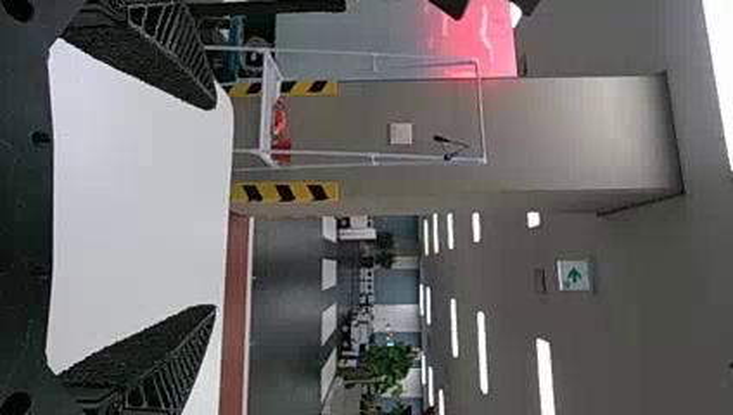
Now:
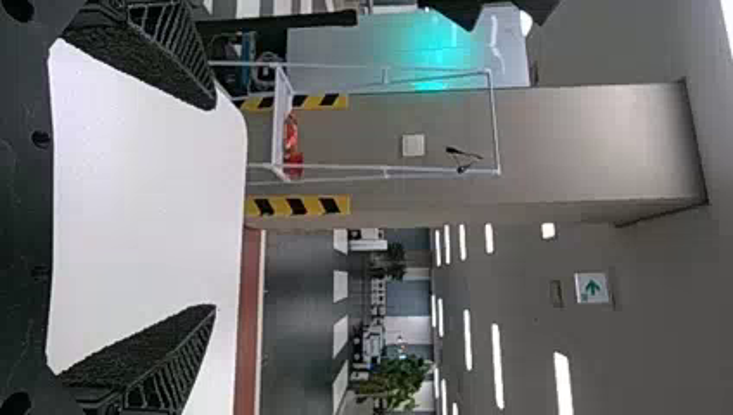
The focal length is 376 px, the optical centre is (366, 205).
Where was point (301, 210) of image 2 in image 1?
[289, 196]
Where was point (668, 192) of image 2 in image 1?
[647, 184]
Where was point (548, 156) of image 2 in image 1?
[534, 145]
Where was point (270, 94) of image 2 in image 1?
[258, 80]
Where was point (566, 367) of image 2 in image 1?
[547, 353]
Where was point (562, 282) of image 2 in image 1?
[546, 271]
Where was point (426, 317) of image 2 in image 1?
[414, 305]
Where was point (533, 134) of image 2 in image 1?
[519, 123]
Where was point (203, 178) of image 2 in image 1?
[189, 156]
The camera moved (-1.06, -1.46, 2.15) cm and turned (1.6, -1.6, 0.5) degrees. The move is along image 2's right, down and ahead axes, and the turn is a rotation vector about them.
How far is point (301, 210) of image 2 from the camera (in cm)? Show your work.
In image 1: (289, 196)
Lens distortion: small
Without the rotation = (289, 196) rotated by (-1.6, 1.6, -0.5) degrees = (300, 207)
Shift in y = 207 - 210 = -3 px, too small to triangulate
Depth by eye ≈ 215.2 cm
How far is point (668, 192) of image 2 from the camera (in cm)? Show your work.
In image 1: (647, 184)
Lens distortion: small
Without the rotation = (647, 184) rotated by (-1.6, 1.6, -0.5) degrees = (663, 192)
Shift in x = 663 - 668 = -5 px, too small to triangulate
Depth by eye ≈ 196.9 cm
